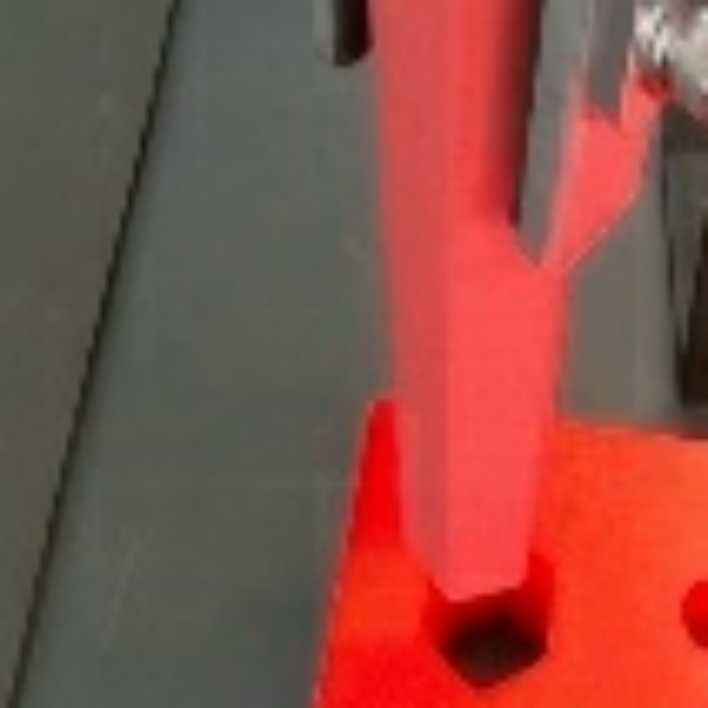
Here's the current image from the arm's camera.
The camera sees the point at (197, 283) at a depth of 40 centimeters.
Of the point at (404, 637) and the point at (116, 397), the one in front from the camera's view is the point at (404, 637).
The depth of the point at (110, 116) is 41 centimeters.
